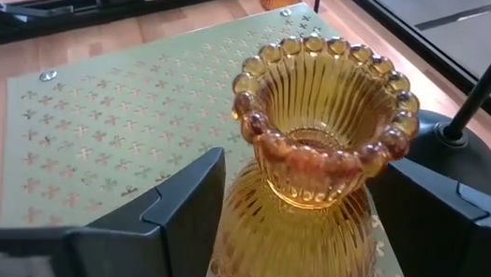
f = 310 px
With x increasing rightward, is the step dx from the black holder at column 449, row 150 to the image centre positive?
(A) yes
(B) no
(B)

Would swinging the camera left bring the amber candle stick holder at column 326, row 104 closer to the middle of the image?
(A) yes
(B) no
(B)

